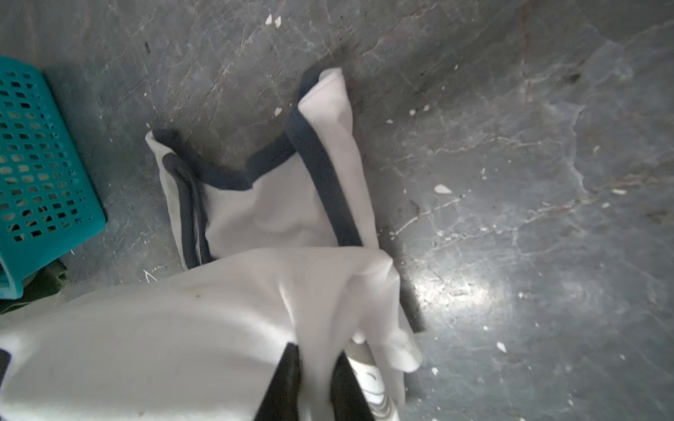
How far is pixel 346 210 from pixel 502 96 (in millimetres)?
100

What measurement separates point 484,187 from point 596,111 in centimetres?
5.2

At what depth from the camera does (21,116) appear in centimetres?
24.2

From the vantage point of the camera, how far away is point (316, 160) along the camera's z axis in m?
0.163

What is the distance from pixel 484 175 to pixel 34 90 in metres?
0.445

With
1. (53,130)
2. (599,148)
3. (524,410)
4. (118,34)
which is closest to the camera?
(599,148)

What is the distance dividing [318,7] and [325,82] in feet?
0.154

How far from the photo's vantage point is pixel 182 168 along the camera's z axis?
220 millimetres

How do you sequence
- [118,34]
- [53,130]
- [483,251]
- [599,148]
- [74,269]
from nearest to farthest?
[599,148] < [483,251] < [118,34] < [53,130] < [74,269]

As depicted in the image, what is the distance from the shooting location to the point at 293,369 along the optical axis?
0.256 feet

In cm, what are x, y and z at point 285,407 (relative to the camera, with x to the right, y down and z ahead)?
(-1.3, 4.6, 6.4)

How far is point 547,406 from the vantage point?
0.178 meters

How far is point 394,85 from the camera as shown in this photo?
15.3 centimetres

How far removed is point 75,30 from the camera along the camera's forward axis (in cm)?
23.3

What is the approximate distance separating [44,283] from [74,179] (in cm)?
26.6

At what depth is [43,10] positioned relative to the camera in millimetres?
240

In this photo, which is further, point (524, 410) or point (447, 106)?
point (524, 410)

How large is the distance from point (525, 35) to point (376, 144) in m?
0.083

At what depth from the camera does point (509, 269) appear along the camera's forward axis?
16.1cm

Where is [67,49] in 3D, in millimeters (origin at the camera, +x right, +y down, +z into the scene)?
(-284, -159, 245)

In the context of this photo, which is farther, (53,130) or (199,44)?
(53,130)

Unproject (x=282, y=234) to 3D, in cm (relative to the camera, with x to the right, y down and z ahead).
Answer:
(-4.7, 1.9, 21.3)
